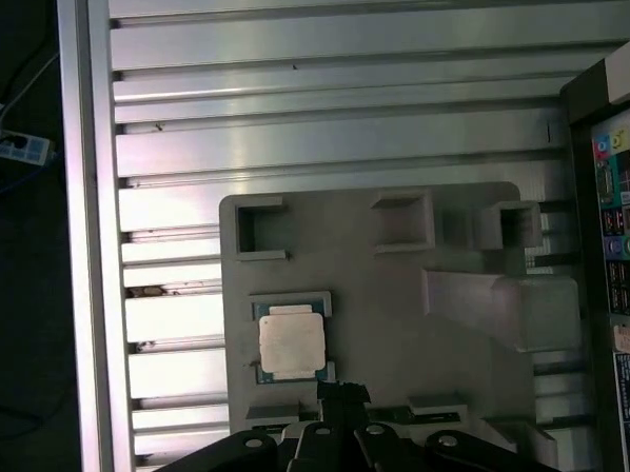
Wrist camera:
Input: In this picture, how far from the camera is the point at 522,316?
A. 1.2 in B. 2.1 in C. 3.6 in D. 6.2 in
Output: D
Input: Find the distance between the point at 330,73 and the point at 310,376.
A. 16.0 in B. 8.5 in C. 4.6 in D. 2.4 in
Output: B
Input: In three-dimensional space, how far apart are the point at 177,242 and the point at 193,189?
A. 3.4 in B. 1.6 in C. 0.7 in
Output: B
